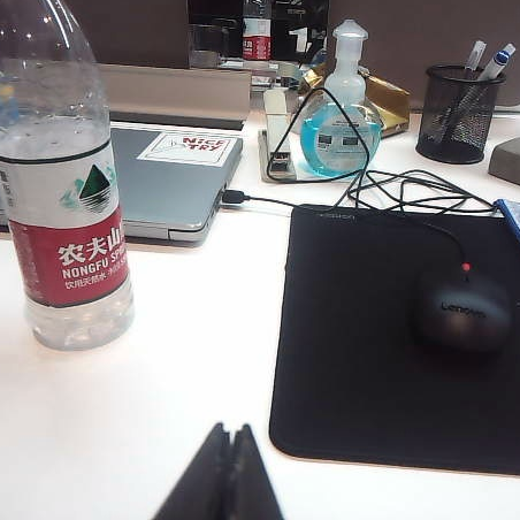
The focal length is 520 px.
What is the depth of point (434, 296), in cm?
34.6
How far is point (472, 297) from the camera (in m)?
0.340
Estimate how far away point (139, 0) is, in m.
0.758
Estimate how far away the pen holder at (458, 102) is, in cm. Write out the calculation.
True span ≈ 9.8 cm
Edge pixels: (449, 162), (465, 78)
Apparent span = √((465 − 449)² + (162 − 78)²) = 86 px
Distance = focal length × true span / apparent span = 520 × 9.8 / 86 = 59.3 cm
